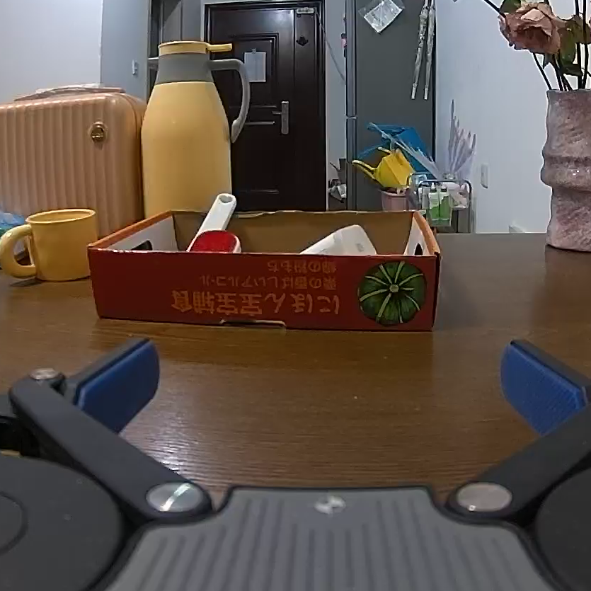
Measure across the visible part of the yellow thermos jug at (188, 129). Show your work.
Physical span ≈ 15.0 cm
Endpoints: (141, 124), (237, 136)
Span in the image = √((237 - 141)² + (136 - 124)²) = 97 px
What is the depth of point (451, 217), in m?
2.278
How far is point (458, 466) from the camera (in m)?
0.265
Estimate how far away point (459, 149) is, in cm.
256.4
